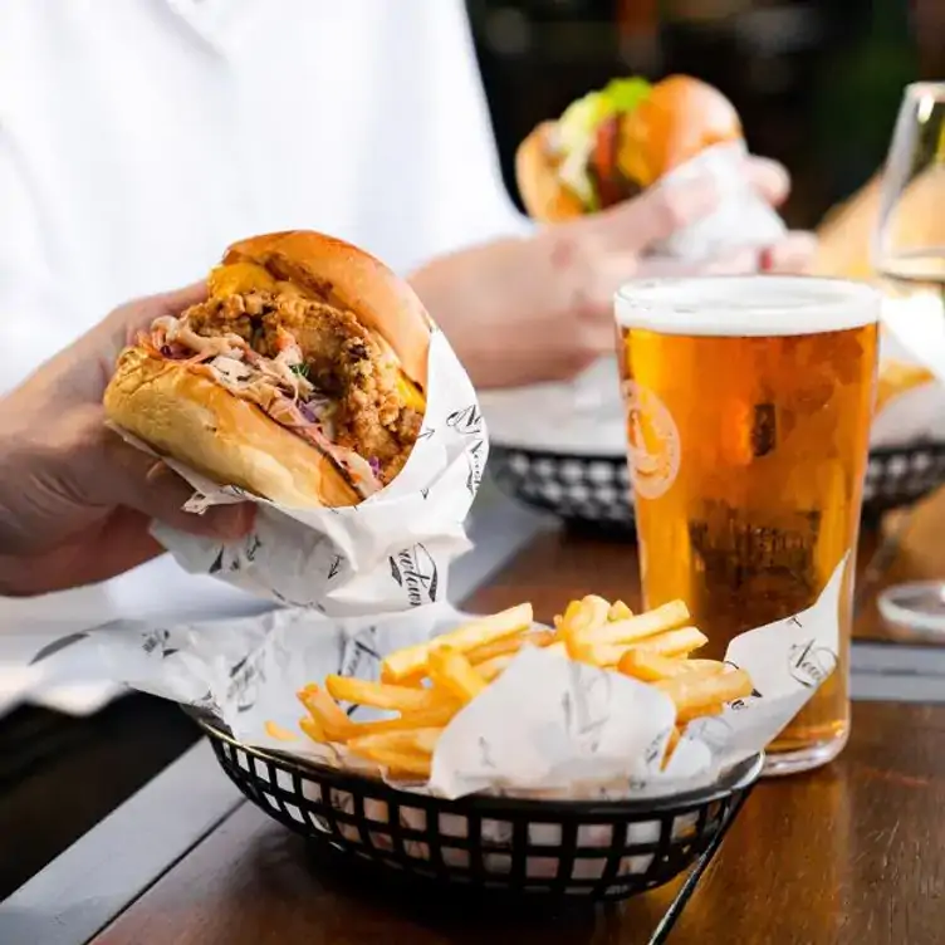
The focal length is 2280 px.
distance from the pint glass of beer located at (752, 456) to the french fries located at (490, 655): 0.140 m
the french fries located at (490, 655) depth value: 0.686 m
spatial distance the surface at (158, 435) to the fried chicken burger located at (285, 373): 0.045 m
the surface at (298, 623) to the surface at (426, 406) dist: 0.100 m
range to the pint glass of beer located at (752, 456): 0.775 m
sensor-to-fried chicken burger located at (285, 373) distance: 0.728 m
